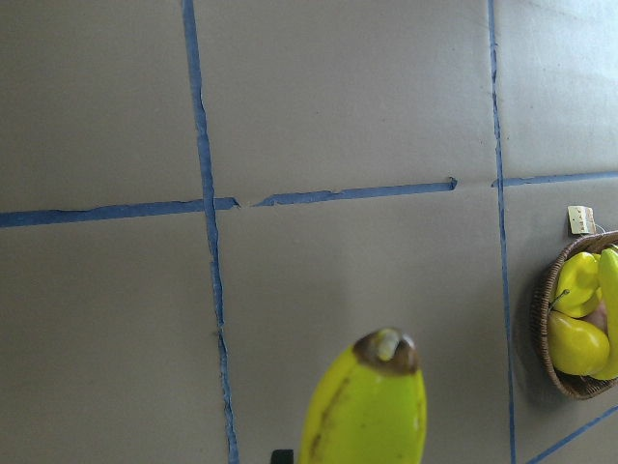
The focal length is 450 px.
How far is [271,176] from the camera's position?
409 millimetres

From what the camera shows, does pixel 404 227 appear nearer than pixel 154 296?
No

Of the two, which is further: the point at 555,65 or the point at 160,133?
the point at 555,65

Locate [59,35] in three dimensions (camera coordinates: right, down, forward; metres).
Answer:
(-0.178, -0.142, 0.318)

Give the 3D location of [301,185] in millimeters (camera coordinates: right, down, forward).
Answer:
(-7, -47, 426)

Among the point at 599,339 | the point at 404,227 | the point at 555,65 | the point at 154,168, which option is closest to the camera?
the point at 154,168

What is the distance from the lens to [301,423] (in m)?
0.431

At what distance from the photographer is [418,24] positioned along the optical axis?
50.4 cm

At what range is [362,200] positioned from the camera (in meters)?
0.465

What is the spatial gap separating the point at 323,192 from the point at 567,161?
443 mm

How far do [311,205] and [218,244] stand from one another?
3.93 inches

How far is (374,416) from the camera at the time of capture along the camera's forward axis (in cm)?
25.7

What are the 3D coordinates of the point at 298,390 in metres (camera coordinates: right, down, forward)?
(-0.010, 0.148, 0.428)

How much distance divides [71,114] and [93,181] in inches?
1.94

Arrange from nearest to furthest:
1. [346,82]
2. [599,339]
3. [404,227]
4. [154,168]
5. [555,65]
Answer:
[154,168] < [346,82] < [404,227] < [599,339] < [555,65]

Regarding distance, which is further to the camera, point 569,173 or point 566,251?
point 569,173

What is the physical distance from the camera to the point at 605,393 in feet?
2.438

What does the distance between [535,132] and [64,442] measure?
2.123 ft

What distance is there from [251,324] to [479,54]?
0.433m

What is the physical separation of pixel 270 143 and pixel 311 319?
171mm

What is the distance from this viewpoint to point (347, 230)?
45.6 centimetres

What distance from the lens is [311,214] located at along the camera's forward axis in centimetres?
43.2

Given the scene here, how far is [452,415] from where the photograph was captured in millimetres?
543
